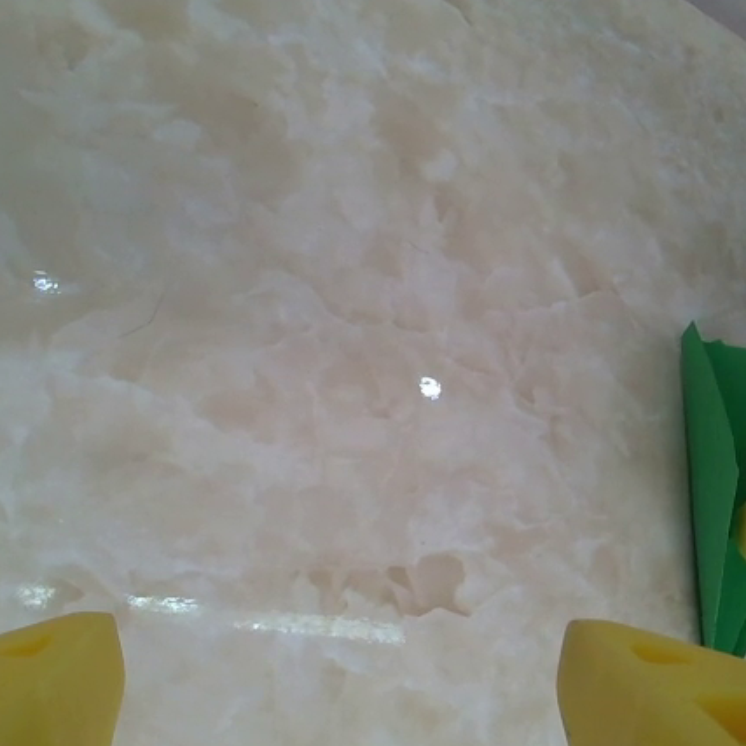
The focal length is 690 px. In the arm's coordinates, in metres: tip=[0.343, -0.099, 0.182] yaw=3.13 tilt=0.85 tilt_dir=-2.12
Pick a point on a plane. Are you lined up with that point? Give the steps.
Plane: at (732, 481)
Going straight down, the gripper lands at: (94, 600)
Offset right in the picture ≈ 0.272 m
Offset up in the picture ≈ 0.052 m
Picture right, in the arm's axes = (cos(yaw), sin(yaw)) = (cos(3.13), sin(3.13)) = (-1.000, 0.012)
Picture up, in the arm's axes = (-sin(yaw), cos(yaw)) = (-0.012, -1.000)
Move = offset right · picture right + offset up · picture up = 0.272 · (-1.000, 0.012) + 0.052 · (-0.012, -1.000) = (-0.273, -0.049) m
Target = tip + move = (0.343, -0.099) + (-0.273, -0.049) = (0.070, -0.148) m
Length of the move = √((-0.273)² + (-0.049)²) = 0.277 m
Lined up (within 0.02 m)? 0.277 ≥ 0.02, so no
